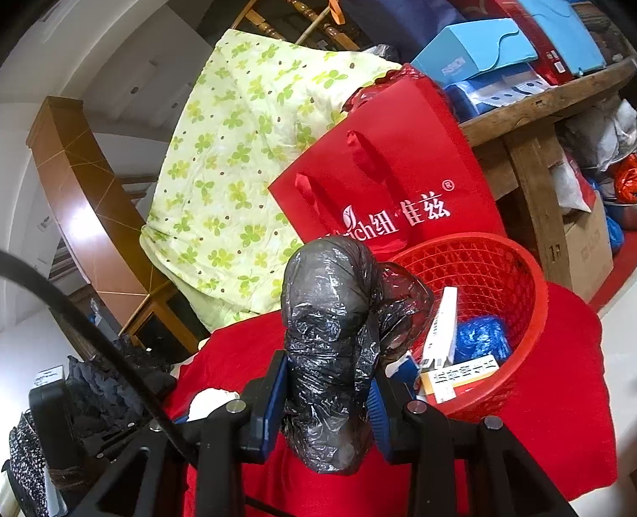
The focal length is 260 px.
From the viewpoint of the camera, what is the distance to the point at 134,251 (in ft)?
3.75

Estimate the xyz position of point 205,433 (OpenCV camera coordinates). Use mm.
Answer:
(-33, 49, 57)

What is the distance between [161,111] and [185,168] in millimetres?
2365

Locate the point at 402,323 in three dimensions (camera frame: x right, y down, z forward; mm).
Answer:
(38, 29, 111)

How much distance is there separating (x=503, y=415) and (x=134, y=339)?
1.56m

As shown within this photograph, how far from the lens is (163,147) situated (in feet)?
9.65

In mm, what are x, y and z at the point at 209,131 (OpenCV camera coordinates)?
(-524, -634, 1086)

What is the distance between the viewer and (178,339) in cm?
114.3

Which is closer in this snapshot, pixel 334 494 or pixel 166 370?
pixel 334 494

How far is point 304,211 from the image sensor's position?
0.45 m

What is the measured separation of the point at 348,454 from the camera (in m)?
0.09

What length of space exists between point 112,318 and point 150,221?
129.19 inches

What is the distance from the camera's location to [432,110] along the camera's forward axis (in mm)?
224

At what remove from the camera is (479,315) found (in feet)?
0.95

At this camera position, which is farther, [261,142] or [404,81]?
[261,142]

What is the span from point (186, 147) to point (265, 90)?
1.810 feet

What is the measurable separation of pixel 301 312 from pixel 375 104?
26.0 centimetres

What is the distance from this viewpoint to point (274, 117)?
800 millimetres

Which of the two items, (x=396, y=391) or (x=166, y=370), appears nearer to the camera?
(x=396, y=391)

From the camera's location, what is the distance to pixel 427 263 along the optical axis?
316mm

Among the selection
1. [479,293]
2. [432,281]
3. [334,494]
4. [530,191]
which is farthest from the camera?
[530,191]

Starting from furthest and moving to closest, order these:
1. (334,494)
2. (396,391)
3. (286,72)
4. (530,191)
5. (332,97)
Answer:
1. (286,72)
2. (332,97)
3. (530,191)
4. (334,494)
5. (396,391)

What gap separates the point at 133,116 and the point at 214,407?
11.025 feet
